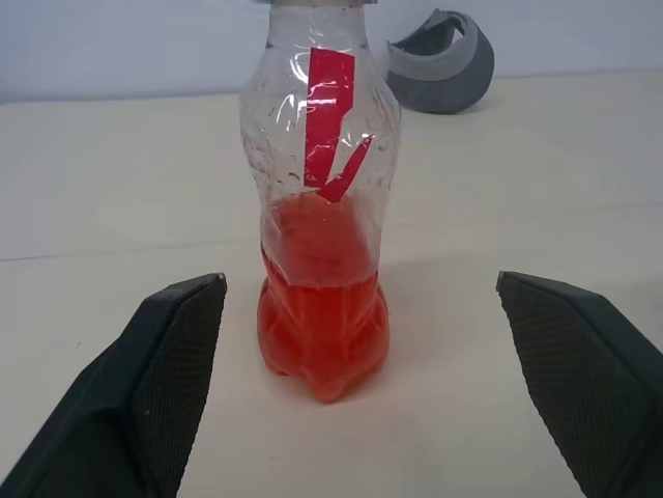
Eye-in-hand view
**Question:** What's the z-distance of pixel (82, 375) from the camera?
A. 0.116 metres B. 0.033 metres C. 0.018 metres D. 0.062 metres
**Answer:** D

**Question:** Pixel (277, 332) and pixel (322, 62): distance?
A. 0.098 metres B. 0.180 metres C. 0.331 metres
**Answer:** A

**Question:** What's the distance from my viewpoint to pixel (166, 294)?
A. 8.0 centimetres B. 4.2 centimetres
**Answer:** A

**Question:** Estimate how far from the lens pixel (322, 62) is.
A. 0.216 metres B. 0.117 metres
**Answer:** B

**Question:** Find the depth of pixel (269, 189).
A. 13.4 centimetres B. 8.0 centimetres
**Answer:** A

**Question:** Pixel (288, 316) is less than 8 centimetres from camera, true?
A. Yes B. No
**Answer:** B

